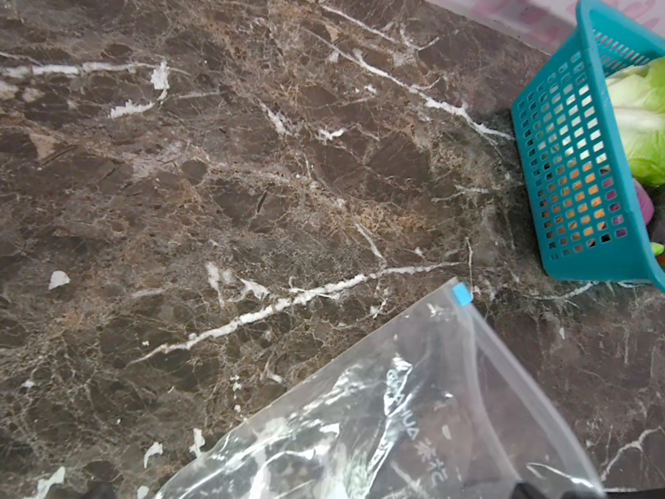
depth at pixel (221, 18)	31.4cm
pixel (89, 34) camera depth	25.7cm
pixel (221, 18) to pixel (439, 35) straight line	24.6cm
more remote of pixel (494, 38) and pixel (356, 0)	pixel (494, 38)
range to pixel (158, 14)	28.6cm
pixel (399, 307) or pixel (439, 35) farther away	pixel (439, 35)
